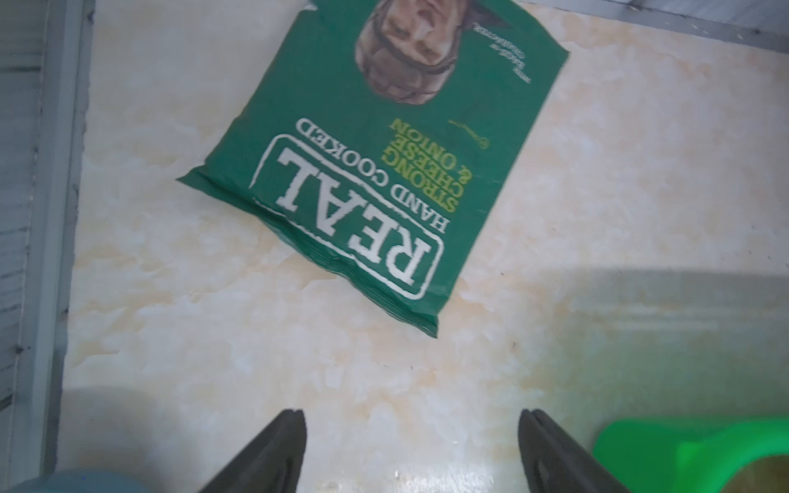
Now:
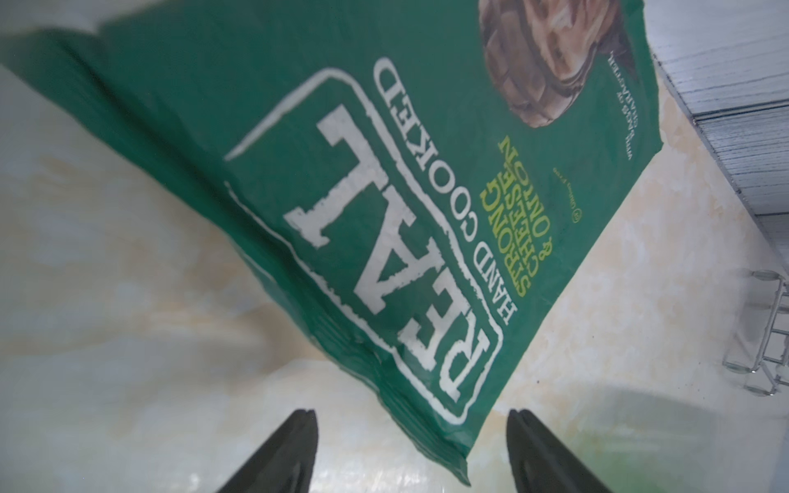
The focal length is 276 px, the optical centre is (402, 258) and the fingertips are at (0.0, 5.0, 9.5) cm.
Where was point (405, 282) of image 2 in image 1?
[341, 215]
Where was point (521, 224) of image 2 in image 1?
[429, 165]
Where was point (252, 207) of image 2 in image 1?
[265, 204]
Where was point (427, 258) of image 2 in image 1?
[352, 200]
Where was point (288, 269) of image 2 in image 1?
[287, 227]
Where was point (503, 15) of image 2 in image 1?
[375, 55]
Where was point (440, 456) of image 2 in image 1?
[409, 320]
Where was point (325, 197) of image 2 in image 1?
[289, 188]
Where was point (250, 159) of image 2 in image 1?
[258, 184]
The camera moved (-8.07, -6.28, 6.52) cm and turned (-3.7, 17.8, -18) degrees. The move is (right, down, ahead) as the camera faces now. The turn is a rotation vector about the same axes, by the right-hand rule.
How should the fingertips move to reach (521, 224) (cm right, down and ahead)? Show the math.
Same point in image 1: (429, 165)
Lens distortion: small
Corrected for the turn = (429, 165) rotated by (3.7, -17.8, 18) degrees = (375, 144)
Shift in x = 375 - 521 = -146 px
Pixels from centre = 375 - 402 = -27 px
Depth = (focal length * move right - pixels from centre * move ahead) / shift = (276 * (-8.07) - (-27) * 6.52) / (-146) = (-2227.32 - (-176.04)) / (-146) = -2051.28 / (-146) = 14.0 cm
Right of the camera = (x - centre x) * depth / focal length = (521 - 402) * 14.0 / 276 = 6.0 cm
Down from the camera = (y - centre y) * depth / focal length = (224 - 258) * 14.0 / 276 = -1.7 cm
From the fingertips = (right, down, depth) - fingertips = (6.0, -1.7, 14.0) - (0.0, 5.0, 9.5) = (6.0, -6.7, 4.5) cm
Between the fingers? no
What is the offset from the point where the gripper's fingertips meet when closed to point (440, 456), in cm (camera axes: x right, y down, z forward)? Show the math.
Same point in image 1: (409, 320)
Lens distortion: small
Corrected for the turn = (409, 320) rotated by (3.7, -17.8, 18) degrees = (305, 290)
Shift in y = 290 - 456 = -166 px
Pixels from centre = 290 - 258 = 32 px
Depth = (focal length * move down - pixels from centre * move ahead) / shift = (276 * (-6.28) - 32 * 6.52) / (-166) = (-1733.28 - 208.64) / (-166) = -1941.92 / (-166) = 11.7 cm
Right of the camera: about 1.6 cm
Down from the camera: about 7.8 cm
From the fingertips = (right, down, depth) - fingertips = (1.6, 7.8, 11.7) - (0.0, 5.0, 9.5) = (1.6, 2.8, 2.2) cm
Between the fingers? no
